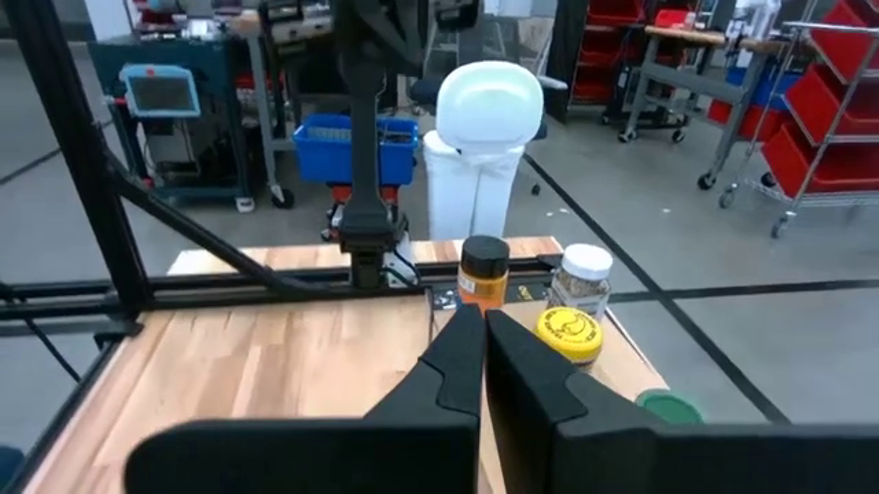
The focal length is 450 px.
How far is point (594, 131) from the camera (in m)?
4.42
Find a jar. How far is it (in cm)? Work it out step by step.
Pixel: (581, 286)
Edges: (555, 271), (611, 286)
Span in the image = √((611 - 555)² + (286 - 271)²) = 58 px
True span ≈ 5.3 cm
Depth = focal length · true span / span in the image = 450 · 5.3 / 58 = 41.1 cm
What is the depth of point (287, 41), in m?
0.35
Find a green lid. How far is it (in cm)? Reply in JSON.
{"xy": [657, 400], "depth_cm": 27.2}
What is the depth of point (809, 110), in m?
2.58
